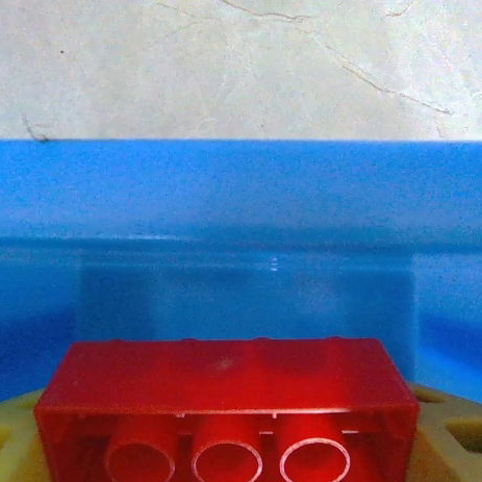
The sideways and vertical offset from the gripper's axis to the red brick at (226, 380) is 0 millimeters to the left and 17 millimeters up.
